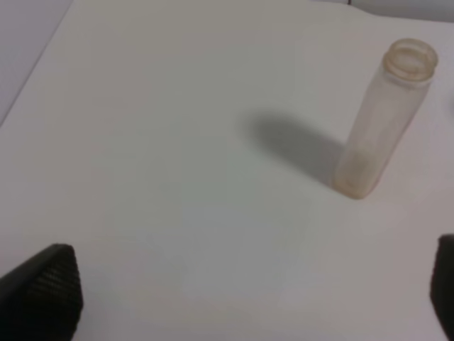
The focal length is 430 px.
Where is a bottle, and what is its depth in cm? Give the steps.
Pixel: (396, 92)
Edges: (361, 106), (405, 129)
Size in pixels = sqrt((405 - 361)**2 + (129 - 106)**2) = 50 px
Physical size ~ 3.6 cm
Distance = focal length * physical size / size in pixels = 430 * 3.6 / 50 = 31.0 cm
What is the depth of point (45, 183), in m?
0.38
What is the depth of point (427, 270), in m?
0.33
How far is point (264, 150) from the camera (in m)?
0.41
